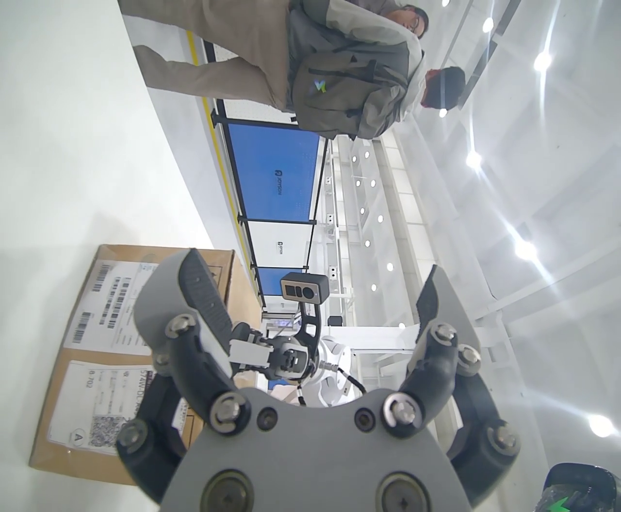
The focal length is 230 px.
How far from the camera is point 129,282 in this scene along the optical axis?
0.258 meters

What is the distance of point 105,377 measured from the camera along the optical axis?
221 millimetres

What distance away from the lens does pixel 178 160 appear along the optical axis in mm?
1598

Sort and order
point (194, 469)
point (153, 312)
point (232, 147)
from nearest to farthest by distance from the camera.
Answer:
point (194, 469), point (153, 312), point (232, 147)

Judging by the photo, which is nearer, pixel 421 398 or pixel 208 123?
pixel 421 398

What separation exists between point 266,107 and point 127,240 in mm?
2289

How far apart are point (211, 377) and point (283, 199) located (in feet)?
10.198

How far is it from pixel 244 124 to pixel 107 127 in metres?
2.348

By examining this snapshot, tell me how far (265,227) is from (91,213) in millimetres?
3298

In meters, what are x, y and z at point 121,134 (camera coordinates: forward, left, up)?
(0.290, 0.259, 0.161)

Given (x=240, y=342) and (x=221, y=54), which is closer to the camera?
(x=240, y=342)

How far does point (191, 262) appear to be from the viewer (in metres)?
0.088

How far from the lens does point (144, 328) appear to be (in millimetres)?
74

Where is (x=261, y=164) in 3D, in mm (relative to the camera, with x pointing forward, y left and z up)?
(2626, 628, 1046)

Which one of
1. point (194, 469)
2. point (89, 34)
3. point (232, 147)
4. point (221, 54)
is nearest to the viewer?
point (194, 469)

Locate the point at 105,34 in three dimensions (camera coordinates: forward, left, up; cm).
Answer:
(23.6, 24.6, 25.7)

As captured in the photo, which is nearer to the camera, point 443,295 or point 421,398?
point 421,398

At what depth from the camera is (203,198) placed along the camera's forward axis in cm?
208.2

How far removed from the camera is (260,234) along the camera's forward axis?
3.599 meters

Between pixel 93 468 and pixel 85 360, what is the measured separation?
0.325 ft

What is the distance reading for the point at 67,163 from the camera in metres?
0.219

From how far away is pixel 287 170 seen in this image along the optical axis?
2692 mm

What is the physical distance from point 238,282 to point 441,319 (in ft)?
0.856
